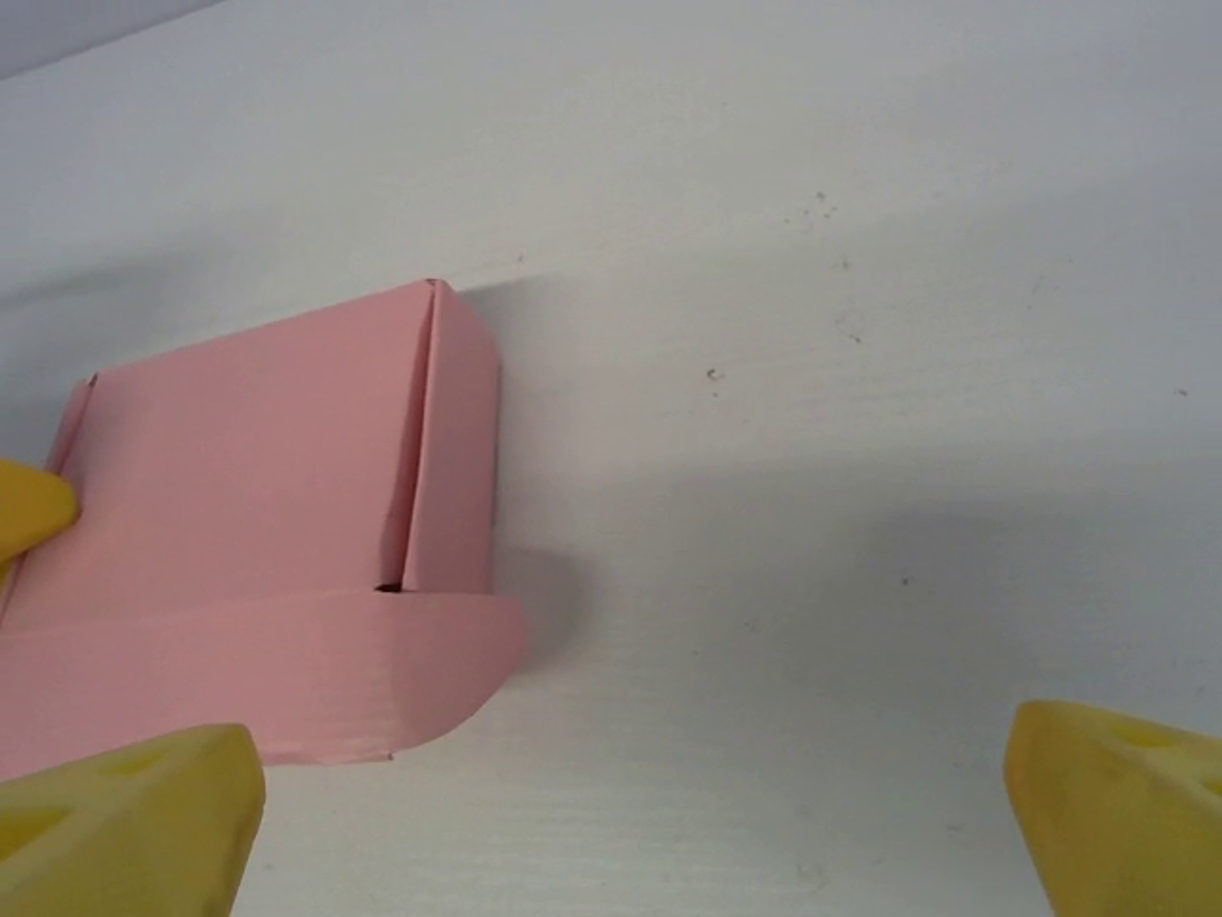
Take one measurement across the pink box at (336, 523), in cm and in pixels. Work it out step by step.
Physical span ≈ 12.2 cm
Edge pixels: (62, 536), (491, 516)
Apparent span = √((491 − 62)² + (536 − 516)²) = 429 px
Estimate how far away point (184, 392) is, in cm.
22.3
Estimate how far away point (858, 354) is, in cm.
21.4
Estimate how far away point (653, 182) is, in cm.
27.0
